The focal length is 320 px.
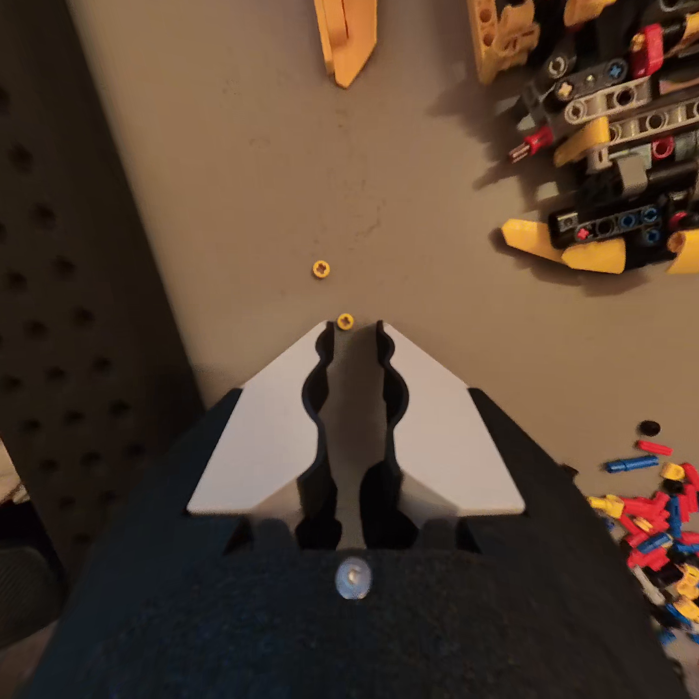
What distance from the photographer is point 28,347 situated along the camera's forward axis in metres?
0.148

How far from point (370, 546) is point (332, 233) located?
0.555 feet

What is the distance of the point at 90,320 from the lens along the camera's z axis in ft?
0.476

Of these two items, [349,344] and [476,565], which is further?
[349,344]

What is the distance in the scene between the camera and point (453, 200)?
0.467ft

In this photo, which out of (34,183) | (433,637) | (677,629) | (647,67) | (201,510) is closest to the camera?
(433,637)

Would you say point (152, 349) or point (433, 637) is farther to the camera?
point (152, 349)

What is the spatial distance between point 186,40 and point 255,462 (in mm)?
175

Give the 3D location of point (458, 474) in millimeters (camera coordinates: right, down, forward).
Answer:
(24, 28, 68)

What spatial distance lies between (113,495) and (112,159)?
0.512ft

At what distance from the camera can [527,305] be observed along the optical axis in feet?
0.484

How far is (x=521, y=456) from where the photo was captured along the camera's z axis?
0.072 metres

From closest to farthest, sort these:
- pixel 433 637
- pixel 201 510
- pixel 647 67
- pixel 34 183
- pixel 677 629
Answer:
1. pixel 433 637
2. pixel 201 510
3. pixel 647 67
4. pixel 34 183
5. pixel 677 629

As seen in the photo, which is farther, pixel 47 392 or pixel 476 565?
pixel 47 392

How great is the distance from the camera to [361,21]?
0.130m

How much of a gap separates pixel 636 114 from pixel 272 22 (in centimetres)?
14.6

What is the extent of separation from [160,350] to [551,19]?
0.659 feet

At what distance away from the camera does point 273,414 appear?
86 mm

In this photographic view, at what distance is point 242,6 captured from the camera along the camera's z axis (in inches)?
5.36

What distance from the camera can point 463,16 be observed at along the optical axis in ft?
0.428

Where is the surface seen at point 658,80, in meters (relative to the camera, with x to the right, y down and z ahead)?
(0.102, -0.088, 0.104)

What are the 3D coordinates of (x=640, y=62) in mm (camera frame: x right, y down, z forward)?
(99, -97, 108)

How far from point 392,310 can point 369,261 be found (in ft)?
0.083
